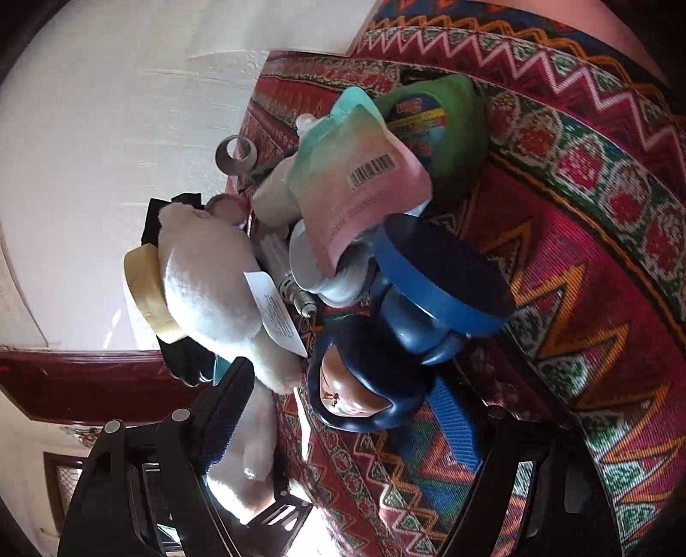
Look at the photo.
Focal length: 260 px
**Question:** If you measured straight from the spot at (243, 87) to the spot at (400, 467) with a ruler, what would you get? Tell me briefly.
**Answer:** Between the spot at (243, 87) and the spot at (400, 467), the distance is 70.2 centimetres.

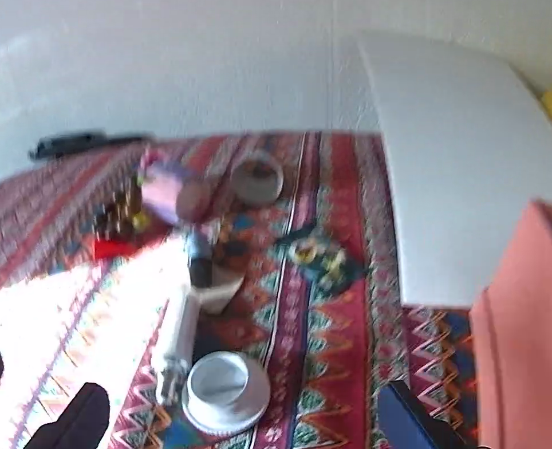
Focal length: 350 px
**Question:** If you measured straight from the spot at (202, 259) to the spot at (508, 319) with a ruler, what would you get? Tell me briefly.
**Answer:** Between the spot at (202, 259) and the spot at (508, 319), the distance is 25.6 centimetres.

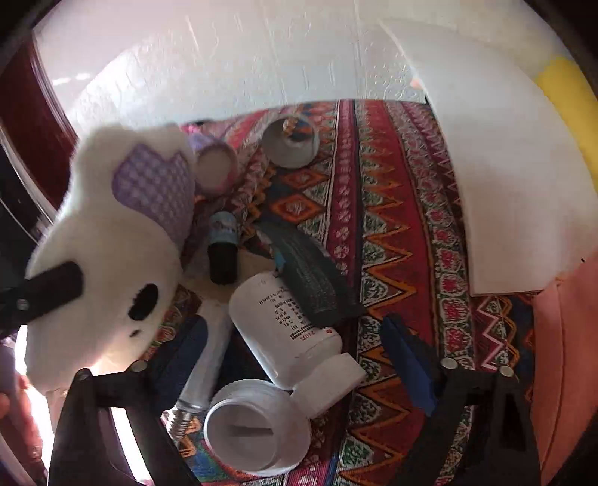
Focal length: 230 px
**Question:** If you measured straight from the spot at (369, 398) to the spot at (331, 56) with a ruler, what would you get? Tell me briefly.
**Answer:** Between the spot at (369, 398) and the spot at (331, 56), the distance is 54.0 centimetres.

